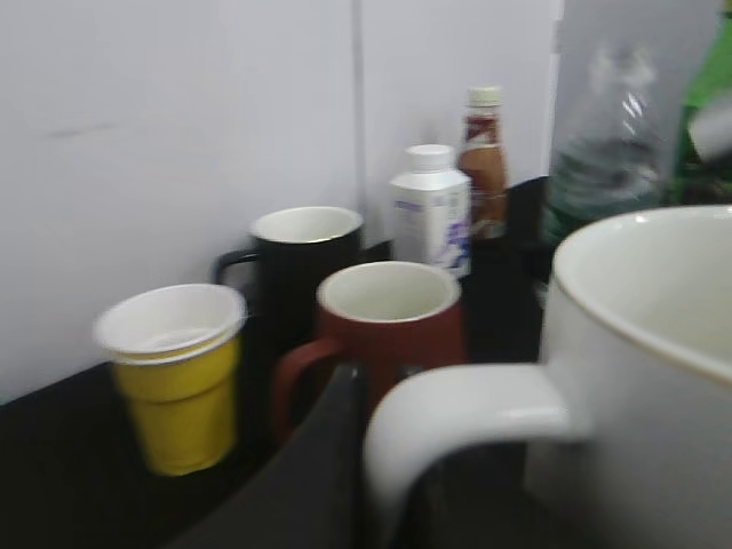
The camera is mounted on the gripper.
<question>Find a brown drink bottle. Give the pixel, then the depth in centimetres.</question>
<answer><484, 160>, 63.5 cm</answer>
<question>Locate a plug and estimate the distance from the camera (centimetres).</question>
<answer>I can't find the plug in this picture.</answer>
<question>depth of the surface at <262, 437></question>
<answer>It's about 36.1 cm away.</answer>
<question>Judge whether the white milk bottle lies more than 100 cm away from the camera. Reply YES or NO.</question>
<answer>NO.</answer>
